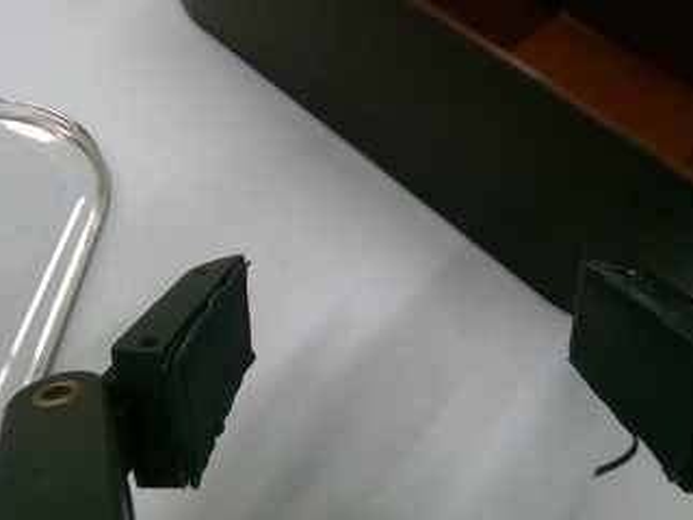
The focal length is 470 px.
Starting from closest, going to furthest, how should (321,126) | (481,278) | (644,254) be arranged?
(644,254)
(481,278)
(321,126)

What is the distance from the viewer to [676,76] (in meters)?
0.19

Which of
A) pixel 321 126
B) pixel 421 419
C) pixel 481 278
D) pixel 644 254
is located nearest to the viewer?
pixel 644 254

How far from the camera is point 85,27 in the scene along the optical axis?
192 millimetres

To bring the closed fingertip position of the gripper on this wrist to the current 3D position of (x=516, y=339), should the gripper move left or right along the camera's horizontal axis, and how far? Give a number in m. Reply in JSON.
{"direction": "right", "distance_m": 0.035}

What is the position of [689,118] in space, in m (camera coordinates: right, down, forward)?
(0.139, -0.057, 0.182)

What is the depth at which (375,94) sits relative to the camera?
139 mm

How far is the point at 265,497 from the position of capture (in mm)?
115

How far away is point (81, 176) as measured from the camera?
0.16 meters

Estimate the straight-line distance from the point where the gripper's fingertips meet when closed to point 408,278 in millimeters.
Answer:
33

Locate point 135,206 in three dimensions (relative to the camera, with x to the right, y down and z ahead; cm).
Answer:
(-6.7, -1.7, 15.3)

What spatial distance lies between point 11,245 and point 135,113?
6.0cm

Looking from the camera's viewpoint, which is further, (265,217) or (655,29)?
(655,29)

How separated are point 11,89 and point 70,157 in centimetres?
4.1

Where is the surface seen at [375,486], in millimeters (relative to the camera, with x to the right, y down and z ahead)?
(7, 57, 117)

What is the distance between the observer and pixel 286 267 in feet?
0.48

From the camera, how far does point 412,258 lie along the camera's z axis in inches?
5.83

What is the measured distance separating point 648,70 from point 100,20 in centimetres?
22.9

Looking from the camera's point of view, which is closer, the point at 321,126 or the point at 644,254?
the point at 644,254

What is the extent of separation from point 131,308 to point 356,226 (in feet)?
0.23

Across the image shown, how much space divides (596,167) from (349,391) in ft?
0.27

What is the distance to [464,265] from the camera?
14.8 cm

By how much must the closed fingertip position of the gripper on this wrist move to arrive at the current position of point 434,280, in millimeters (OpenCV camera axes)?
(12, -1, 32)

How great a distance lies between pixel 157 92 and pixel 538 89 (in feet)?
0.45

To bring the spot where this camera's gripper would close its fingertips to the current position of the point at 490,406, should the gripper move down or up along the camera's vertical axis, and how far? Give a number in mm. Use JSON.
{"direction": "down", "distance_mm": 33}

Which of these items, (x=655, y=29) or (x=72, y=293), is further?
(x=655, y=29)

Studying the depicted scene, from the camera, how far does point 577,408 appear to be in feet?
0.42
